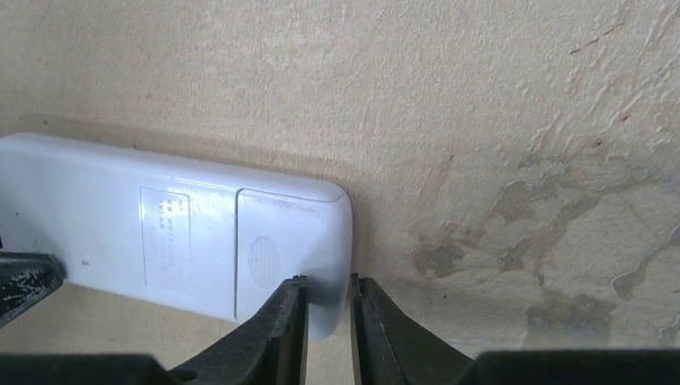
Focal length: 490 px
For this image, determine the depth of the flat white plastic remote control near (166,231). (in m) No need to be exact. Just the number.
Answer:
0.16
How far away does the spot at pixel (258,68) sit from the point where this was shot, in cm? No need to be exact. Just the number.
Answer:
16
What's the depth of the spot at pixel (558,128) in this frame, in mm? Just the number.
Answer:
137
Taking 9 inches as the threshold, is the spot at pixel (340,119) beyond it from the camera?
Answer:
no
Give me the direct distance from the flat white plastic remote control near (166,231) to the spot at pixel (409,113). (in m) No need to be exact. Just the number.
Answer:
0.09
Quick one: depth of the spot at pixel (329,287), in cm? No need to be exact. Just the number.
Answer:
15
